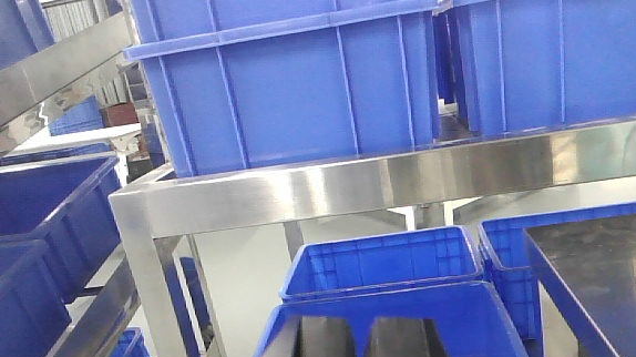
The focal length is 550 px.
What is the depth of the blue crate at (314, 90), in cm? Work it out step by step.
Actual span ≈ 32.1 cm
Opposite edges: (161, 116), (435, 70)
Span in pixels = sqrt((435 - 161)^2 + (116 - 70)^2) = 278 px
Depth = focal length * actual span / span in pixels = 550 * 32.1 / 278 = 63.5 cm
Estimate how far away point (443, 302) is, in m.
1.08
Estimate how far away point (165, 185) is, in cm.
61.9
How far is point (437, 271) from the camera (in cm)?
143.2
